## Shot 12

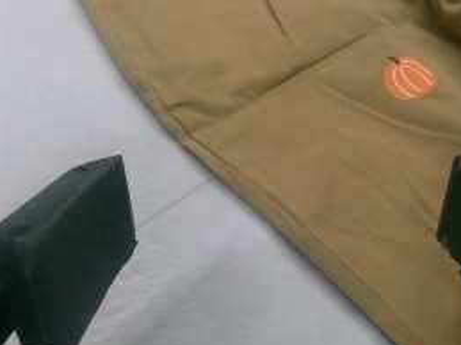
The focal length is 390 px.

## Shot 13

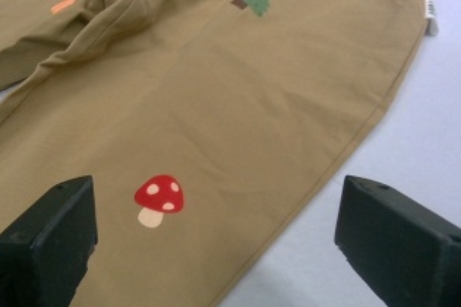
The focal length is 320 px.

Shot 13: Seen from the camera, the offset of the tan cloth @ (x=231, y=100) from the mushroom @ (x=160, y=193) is 41 millimetres to the right, 55 millimetres up and 31 millimetres forward.
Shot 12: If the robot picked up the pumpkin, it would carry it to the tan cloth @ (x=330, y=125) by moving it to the left in the frame.
